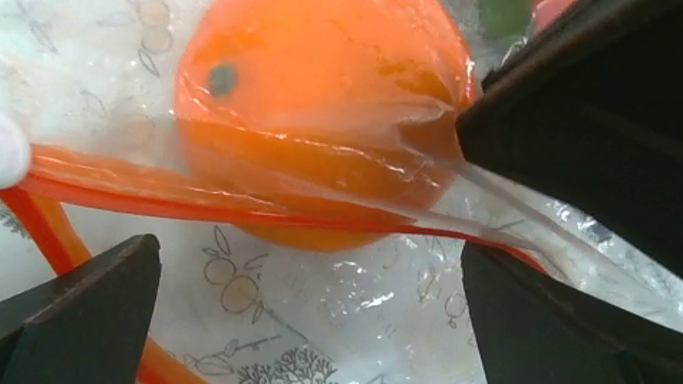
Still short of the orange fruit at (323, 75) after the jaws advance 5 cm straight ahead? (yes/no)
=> no
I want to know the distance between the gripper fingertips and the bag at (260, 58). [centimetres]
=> 5.2 cm
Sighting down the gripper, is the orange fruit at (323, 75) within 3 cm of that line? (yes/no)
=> no
